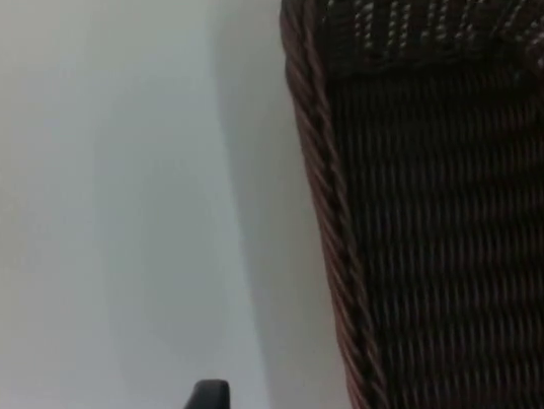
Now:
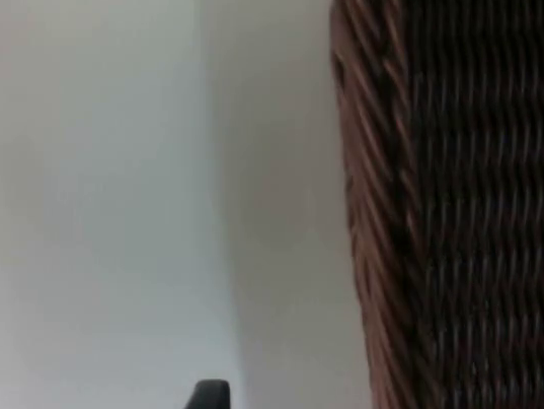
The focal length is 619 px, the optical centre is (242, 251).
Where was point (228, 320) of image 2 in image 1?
[244, 286]
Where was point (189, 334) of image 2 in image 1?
[218, 295]
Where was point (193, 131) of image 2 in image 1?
[219, 165]
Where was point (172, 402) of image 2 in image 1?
[207, 340]
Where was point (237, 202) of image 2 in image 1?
[248, 209]
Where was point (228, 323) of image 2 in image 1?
[244, 288]
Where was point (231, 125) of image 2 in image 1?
[243, 161]
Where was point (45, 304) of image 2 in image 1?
[123, 274]
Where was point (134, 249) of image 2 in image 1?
[180, 239]
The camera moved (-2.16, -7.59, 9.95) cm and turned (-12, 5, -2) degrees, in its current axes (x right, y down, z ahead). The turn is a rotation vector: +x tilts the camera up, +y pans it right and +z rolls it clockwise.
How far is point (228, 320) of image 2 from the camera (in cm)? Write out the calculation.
Match in image 1: (244, 286)
Lens distortion: small
Corrected for the turn = (244, 286) rotated by (12, -5, 2) degrees = (190, 154)
Disparity in y = 154 - 320 = -166 px
Pixels from centre = 154 - 251 = -97 px
Depth = (focal length * move down - pixels from centre * move ahead) / disparity = (619 * (-7.59) - (-97) * 9.95) / (-166) = (-4698.21 - (-965.15)) / (-166) = -3733.06 / (-166) = 22.5 cm
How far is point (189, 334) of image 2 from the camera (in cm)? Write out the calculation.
Match in image 1: (218, 295)
Lens distortion: small
Corrected for the turn = (218, 295) rotated by (12, -5, 2) degrees = (164, 163)
Disparity in y = 163 - 334 = -171 px
Pixels from centre = 163 - 251 = -88 px
Depth = (focal length * move down - pixels from centre * move ahead) / disparity = (619 * (-7.59) - (-88) * 9.95) / (-171) = (-4698.21 - (-875.6)) / (-171) = -3822.61 / (-171) = 22.4 cm
